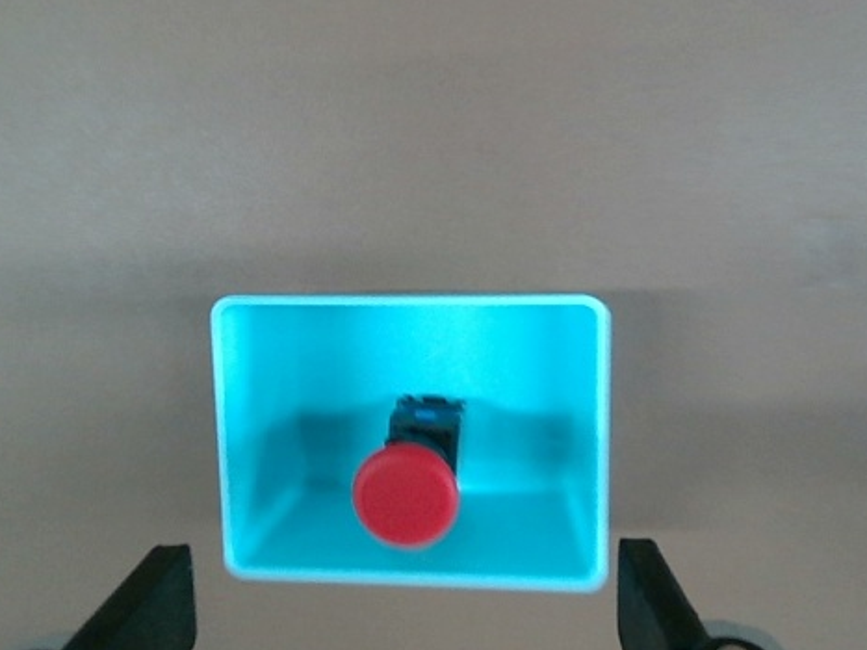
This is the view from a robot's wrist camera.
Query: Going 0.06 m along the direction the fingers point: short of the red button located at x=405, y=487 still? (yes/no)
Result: yes
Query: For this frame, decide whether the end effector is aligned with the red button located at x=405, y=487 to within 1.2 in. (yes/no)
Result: yes
